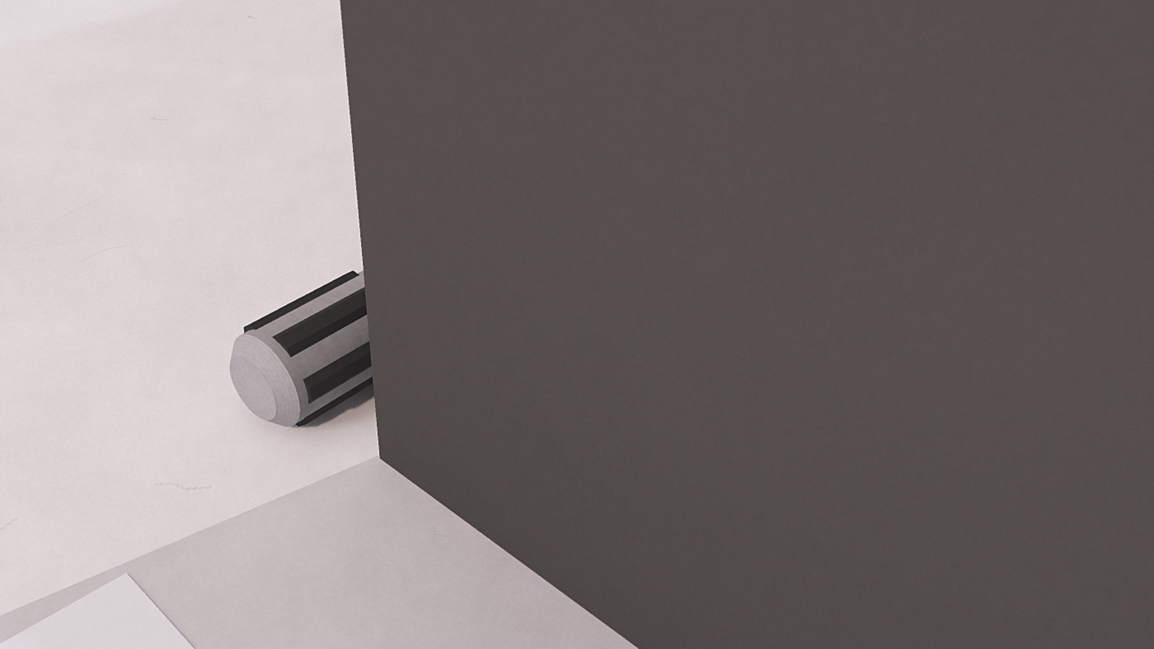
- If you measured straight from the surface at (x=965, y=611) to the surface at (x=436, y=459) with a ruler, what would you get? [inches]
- 3.7 inches
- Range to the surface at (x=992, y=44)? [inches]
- 3.8 inches
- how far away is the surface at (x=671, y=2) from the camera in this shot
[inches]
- 4.6 inches
